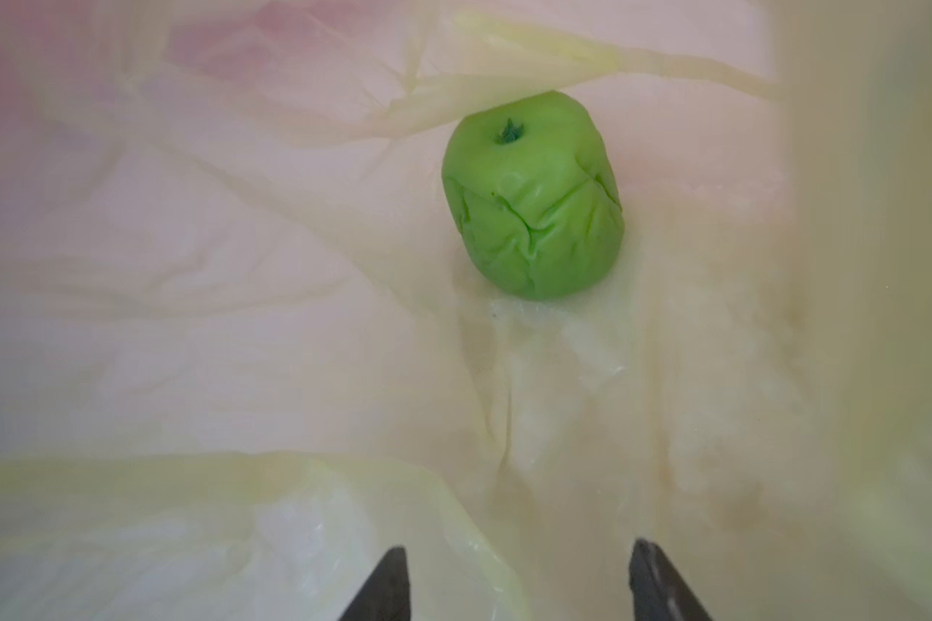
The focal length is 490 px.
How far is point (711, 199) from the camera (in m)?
0.232
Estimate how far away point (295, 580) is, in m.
0.175
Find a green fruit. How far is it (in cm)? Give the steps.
Location: (532, 196)
Edge pixels: (455, 224), (614, 176)
Size in the image = sqrt((614 - 455)**2 + (224 - 176)**2) = 166 px
Real size ~ 6.6 cm
Distance from the camera = focal length * real size / size in the image = 490 * 6.6 / 166 = 19.5 cm
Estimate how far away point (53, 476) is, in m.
0.209
